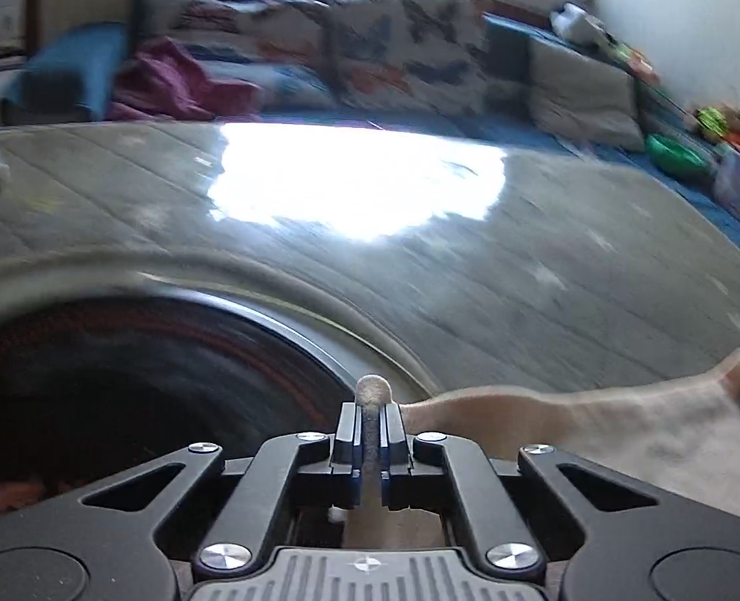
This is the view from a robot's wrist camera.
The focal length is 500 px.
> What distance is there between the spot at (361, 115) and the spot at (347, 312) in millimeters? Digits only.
1380
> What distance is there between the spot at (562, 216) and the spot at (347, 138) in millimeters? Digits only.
199
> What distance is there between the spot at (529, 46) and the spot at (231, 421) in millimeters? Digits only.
2097
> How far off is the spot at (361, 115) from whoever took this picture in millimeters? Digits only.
1491
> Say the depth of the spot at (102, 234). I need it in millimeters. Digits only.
254
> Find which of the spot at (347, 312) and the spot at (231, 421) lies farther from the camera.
spot at (347, 312)
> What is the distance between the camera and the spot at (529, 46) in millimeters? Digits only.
1805
